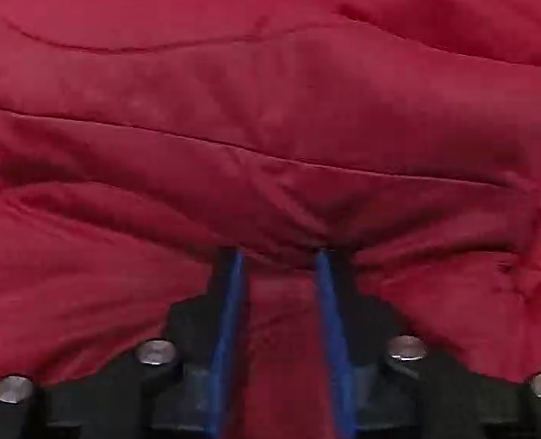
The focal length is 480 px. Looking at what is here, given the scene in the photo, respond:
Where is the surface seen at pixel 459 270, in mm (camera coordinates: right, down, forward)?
(45, 13, 108)

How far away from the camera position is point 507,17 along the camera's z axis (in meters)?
0.107

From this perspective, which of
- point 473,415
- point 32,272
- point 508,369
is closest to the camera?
point 473,415

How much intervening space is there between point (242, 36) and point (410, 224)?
0.202 feet

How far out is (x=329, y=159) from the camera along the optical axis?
0.355ft

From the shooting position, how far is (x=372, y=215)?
0.361 ft

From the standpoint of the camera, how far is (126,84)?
4.59 inches

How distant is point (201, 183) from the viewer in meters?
0.116

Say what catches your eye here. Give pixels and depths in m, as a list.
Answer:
- red padded jacket [238, 88]: 0.111 m

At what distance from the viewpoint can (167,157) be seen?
0.116 metres

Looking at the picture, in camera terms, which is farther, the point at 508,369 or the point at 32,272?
the point at 32,272

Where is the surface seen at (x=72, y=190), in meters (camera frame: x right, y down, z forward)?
(-0.056, -0.007, 0.127)

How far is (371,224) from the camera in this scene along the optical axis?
4.38 inches

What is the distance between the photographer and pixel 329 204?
0.362 ft

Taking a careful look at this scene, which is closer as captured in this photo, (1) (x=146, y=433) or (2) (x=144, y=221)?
(1) (x=146, y=433)

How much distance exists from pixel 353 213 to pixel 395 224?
0.034 ft

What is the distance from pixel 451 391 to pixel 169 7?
0.387 ft

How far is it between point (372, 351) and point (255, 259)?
0.047m
